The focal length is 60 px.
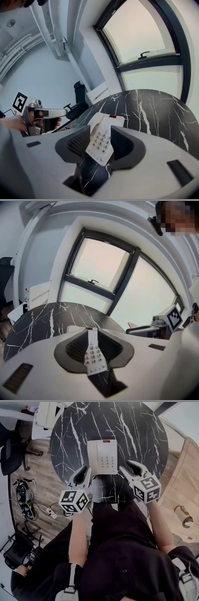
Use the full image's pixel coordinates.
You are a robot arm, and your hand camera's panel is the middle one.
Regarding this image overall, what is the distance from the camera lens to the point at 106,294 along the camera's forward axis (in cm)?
84.0

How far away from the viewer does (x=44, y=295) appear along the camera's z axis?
42.0cm

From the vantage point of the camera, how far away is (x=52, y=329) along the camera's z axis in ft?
0.712

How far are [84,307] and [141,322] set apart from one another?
1.126 metres

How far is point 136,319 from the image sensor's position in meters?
0.974

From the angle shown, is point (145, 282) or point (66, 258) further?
point (145, 282)

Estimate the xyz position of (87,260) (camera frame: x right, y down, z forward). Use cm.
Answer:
(-16.6, -58.4, 74.8)

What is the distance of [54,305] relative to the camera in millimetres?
367

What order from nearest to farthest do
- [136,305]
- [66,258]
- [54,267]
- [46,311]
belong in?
[46,311], [54,267], [66,258], [136,305]

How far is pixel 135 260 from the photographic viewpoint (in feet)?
2.155

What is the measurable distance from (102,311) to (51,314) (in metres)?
0.768

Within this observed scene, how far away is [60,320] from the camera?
28.9 centimetres

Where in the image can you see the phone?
[95,360]

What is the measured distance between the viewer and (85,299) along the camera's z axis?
905mm

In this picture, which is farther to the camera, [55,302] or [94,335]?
[55,302]

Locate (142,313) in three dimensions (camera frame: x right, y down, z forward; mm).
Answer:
(768, 235, 935)

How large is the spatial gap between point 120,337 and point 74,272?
0.972 metres

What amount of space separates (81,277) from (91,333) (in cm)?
81.0
